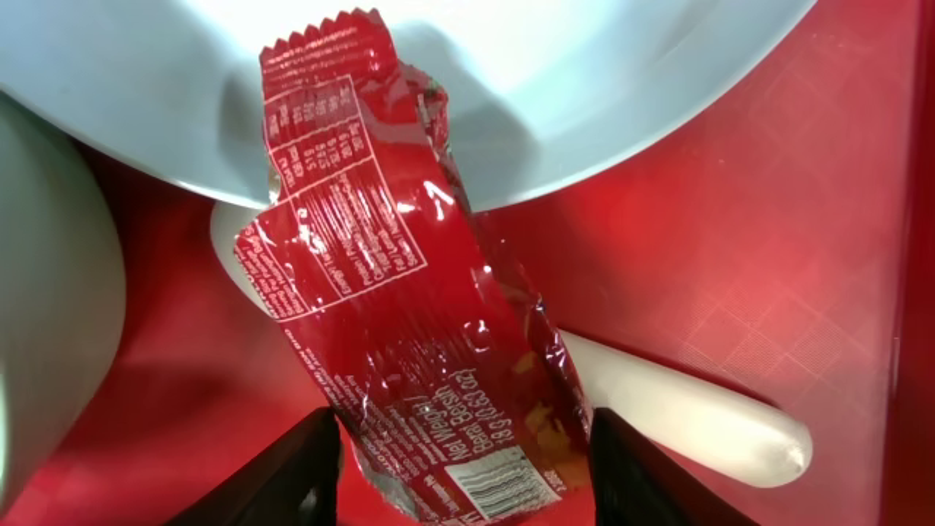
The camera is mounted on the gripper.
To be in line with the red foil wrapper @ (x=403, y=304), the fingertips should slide 0.4 inches left.
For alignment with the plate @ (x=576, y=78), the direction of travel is right.
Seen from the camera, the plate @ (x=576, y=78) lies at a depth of 3.9 inches.
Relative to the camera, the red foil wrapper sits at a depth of 3.0 inches.
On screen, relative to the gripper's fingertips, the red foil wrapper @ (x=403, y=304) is higher.
